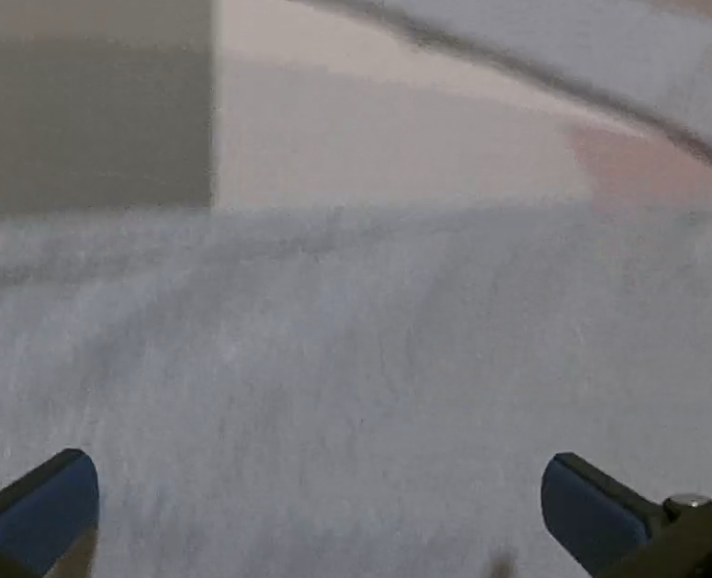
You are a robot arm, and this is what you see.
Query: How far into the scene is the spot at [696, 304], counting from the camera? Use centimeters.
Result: 27.1
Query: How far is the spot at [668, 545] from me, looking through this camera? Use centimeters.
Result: 8.1
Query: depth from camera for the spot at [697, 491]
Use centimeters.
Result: 21.0
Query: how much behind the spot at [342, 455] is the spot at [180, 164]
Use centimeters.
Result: 5.4
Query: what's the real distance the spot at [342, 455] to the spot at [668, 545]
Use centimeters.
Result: 11.4
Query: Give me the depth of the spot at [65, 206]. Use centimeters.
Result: 21.3
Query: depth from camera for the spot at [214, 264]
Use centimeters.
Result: 21.4
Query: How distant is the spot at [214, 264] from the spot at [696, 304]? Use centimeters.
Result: 20.2
